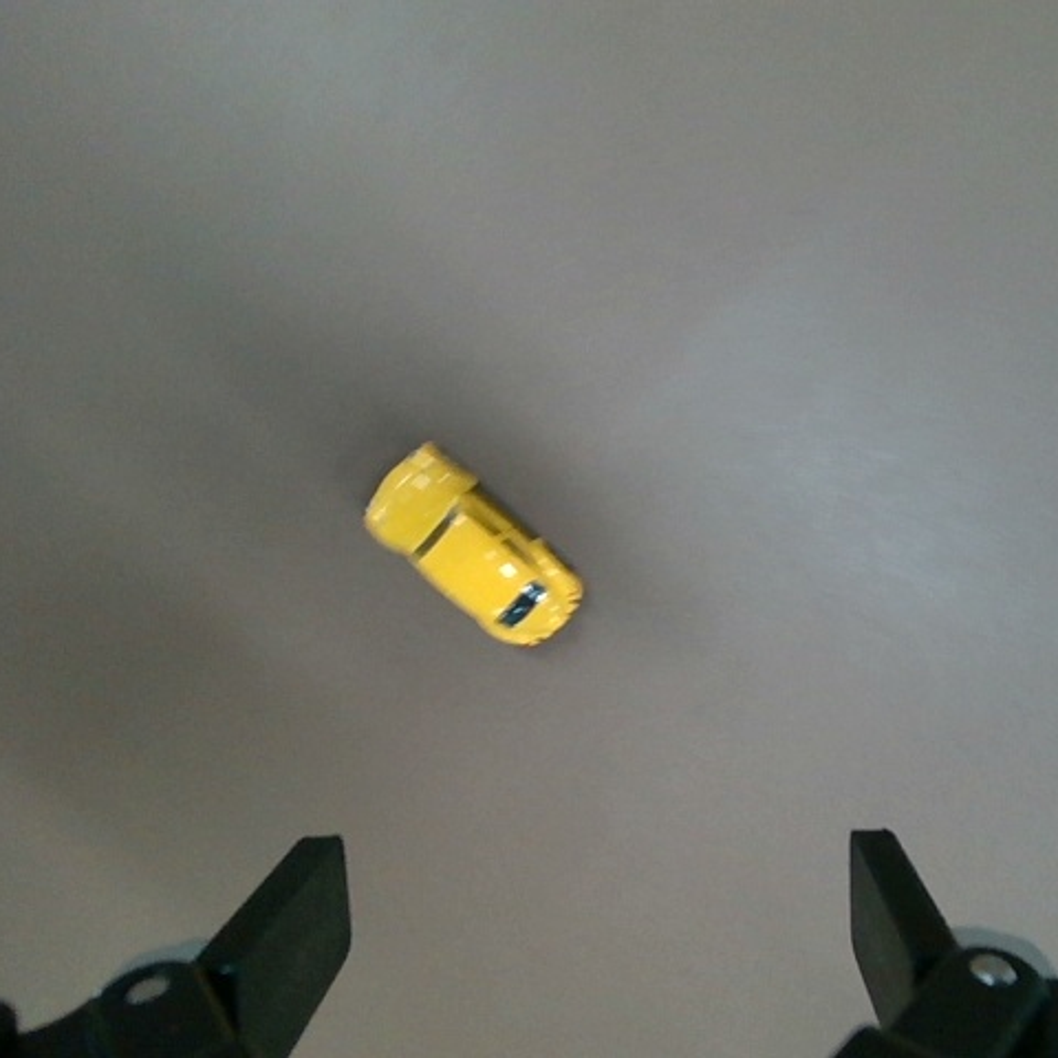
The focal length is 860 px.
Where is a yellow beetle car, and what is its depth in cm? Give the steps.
Pixel: (428, 512)
Opposite edges: (388, 477), (564, 623)
Size in the image = √((564 - 388)² + (623 - 477)²) = 229 px
Real size ≈ 9.8 cm
Distance = focal length · real size / size in the image = 860 · 9.8 / 229 = 36.8 cm
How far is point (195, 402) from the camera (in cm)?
39.9
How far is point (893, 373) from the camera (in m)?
0.39
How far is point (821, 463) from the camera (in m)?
0.39
